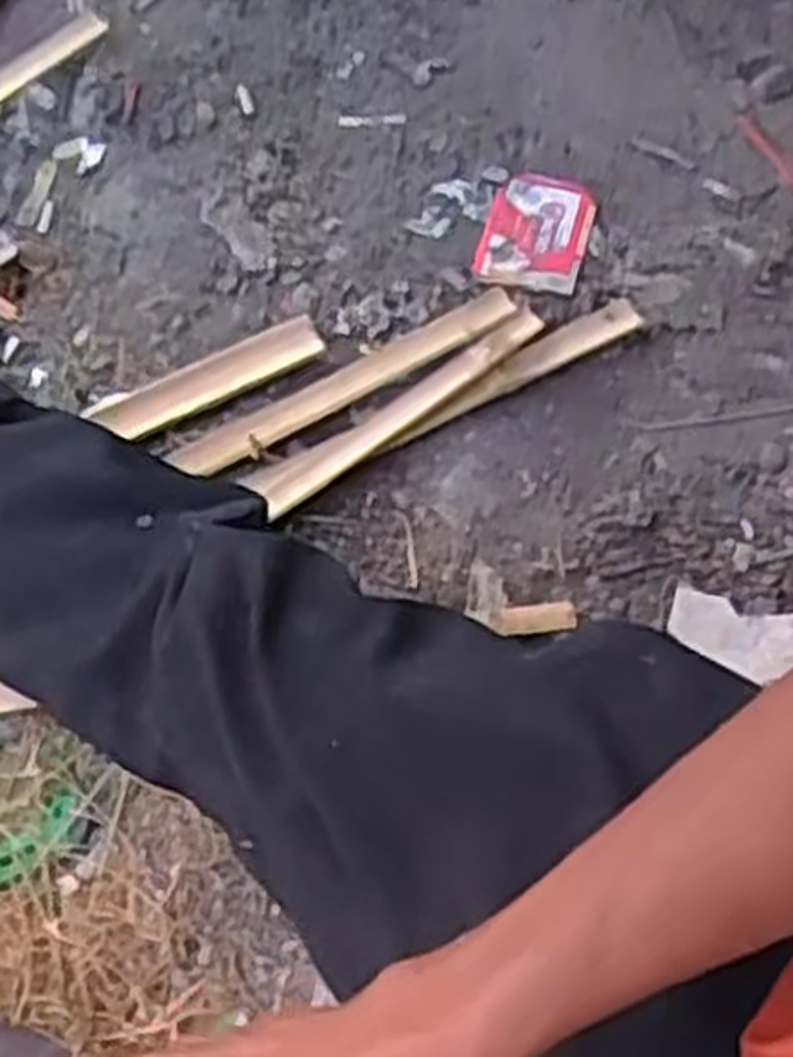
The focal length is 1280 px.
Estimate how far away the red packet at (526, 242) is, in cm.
94.4
